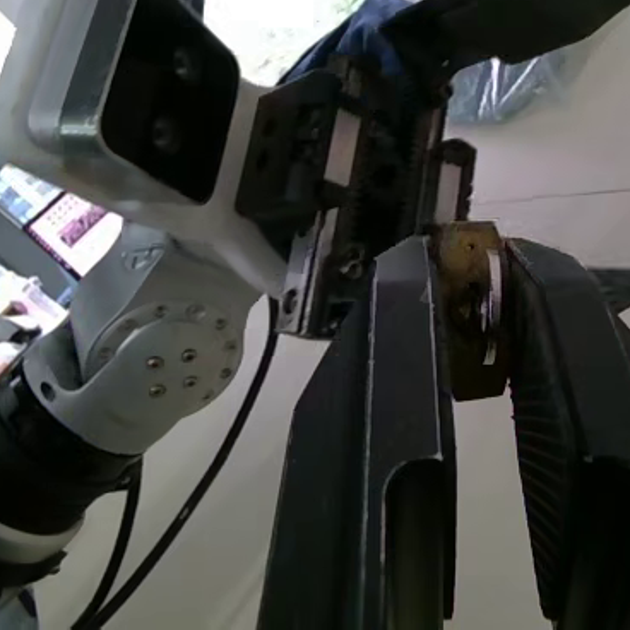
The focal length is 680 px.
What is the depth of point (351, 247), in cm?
16.5
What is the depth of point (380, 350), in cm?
7.1
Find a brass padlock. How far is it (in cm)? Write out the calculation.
Location: (473, 302)
Endpoints: (464, 222), (487, 395)
Span in the image = sqrt((487 - 464)^2 + (395 - 222)^2) = 175 px
Actual span: about 2.5 cm
Depth = focal length * actual span / span in the image = 680 * 2.5 / 175 = 9.7 cm
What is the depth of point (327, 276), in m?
0.160
